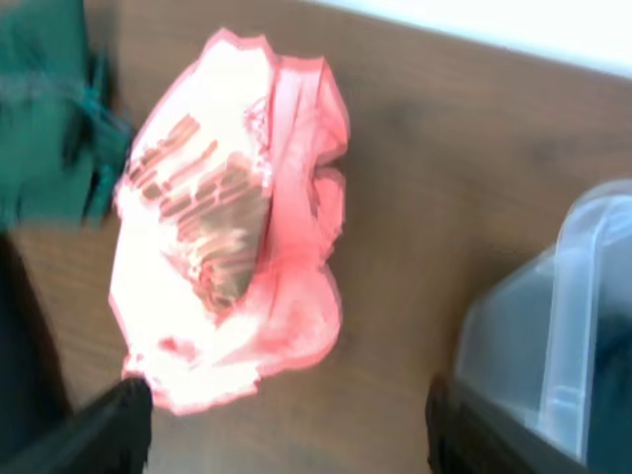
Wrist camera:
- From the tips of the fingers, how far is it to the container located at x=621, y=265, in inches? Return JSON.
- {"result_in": 7.5}
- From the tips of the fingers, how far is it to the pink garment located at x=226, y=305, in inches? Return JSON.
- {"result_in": 5.4}
